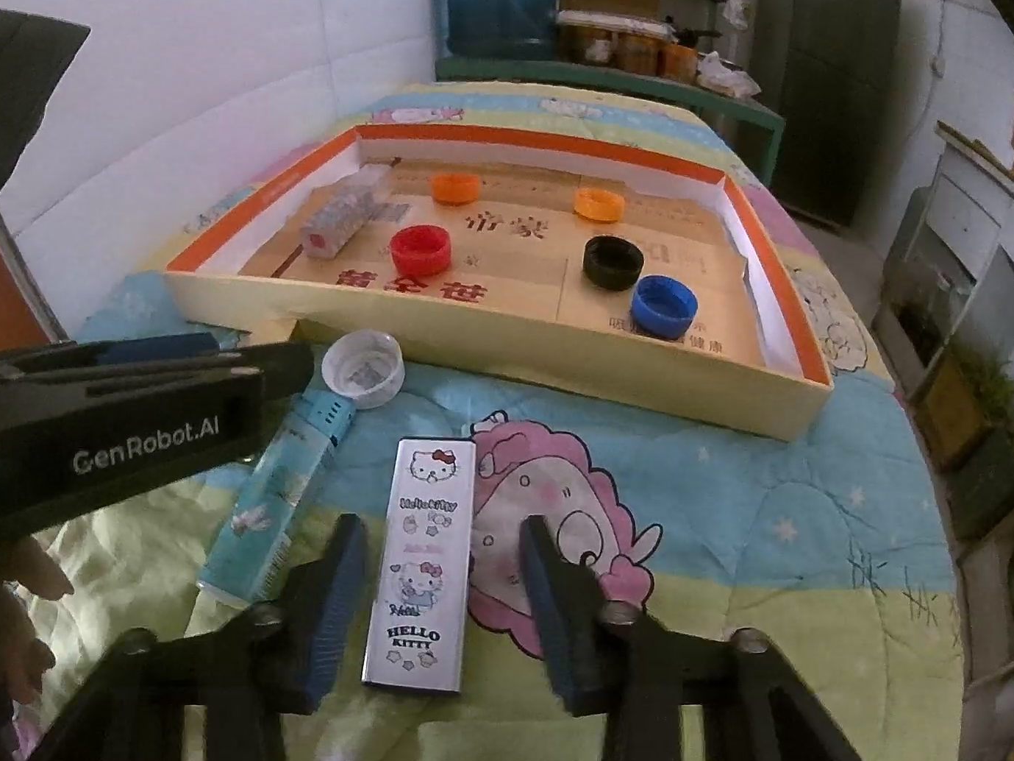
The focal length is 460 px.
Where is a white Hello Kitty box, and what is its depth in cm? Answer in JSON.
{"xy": [419, 606], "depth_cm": 11.1}
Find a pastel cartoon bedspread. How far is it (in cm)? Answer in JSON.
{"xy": [815, 540], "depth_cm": 12.0}
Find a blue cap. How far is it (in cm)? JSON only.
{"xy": [665, 308], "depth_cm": 18.6}
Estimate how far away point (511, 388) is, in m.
0.168
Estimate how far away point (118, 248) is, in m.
0.250
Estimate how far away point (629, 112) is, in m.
0.489
